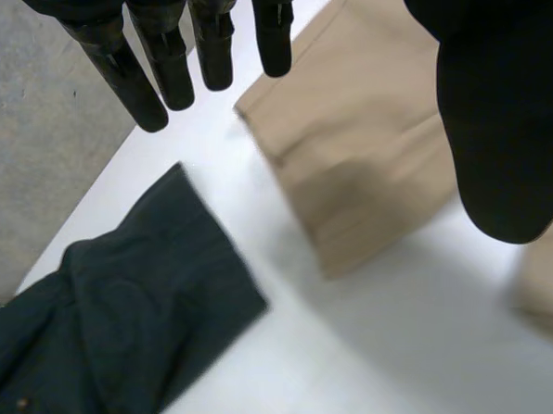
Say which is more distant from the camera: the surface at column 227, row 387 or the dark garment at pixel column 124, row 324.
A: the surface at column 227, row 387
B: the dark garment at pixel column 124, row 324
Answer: B
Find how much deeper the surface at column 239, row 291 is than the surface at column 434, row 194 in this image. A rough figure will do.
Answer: 2 in.
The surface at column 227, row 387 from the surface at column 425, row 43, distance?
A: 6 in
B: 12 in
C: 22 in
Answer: B
